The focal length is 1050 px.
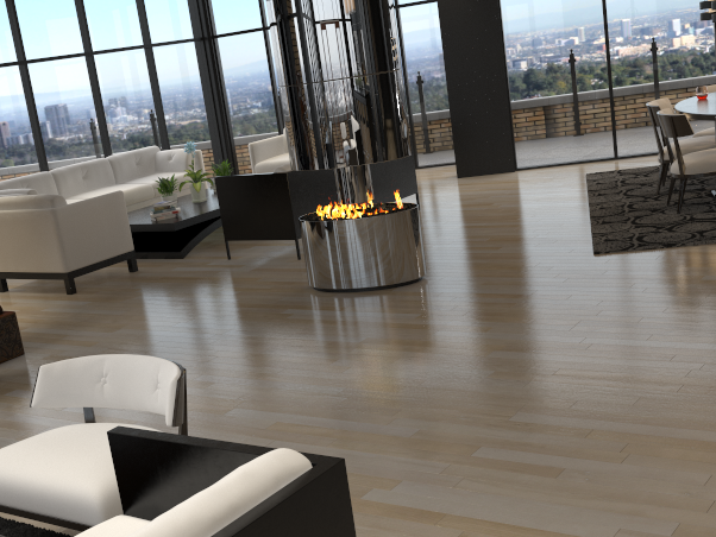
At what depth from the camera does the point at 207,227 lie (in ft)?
32.6

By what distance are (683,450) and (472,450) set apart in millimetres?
824

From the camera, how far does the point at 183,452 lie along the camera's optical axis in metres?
2.82

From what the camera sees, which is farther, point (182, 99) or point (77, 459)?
point (182, 99)

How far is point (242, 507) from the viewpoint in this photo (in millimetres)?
2323

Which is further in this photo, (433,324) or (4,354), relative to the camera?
(4,354)

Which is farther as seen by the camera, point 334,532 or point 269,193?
point 269,193

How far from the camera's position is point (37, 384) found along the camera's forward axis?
4079 mm

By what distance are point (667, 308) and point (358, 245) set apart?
2196mm

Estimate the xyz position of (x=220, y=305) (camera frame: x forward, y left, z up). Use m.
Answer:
(7.62, 1.01, -0.27)

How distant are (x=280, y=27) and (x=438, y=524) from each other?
435 centimetres

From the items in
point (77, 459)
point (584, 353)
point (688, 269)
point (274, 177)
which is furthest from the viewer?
point (274, 177)

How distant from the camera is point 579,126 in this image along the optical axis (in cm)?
1195

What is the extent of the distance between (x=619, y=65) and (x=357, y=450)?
27.0ft

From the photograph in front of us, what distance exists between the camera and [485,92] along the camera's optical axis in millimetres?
11951

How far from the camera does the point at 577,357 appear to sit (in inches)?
214

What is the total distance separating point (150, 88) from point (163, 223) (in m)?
3.85

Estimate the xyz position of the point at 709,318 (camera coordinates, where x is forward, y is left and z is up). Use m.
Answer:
(5.77, -1.88, -0.27)

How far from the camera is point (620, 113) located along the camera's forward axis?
11.8 m

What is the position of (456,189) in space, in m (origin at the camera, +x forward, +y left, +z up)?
(11.46, -1.05, 0.85)

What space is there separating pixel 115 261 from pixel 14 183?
2350mm

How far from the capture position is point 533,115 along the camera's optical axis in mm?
12027

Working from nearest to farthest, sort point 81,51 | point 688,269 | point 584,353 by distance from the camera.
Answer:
point 584,353
point 688,269
point 81,51
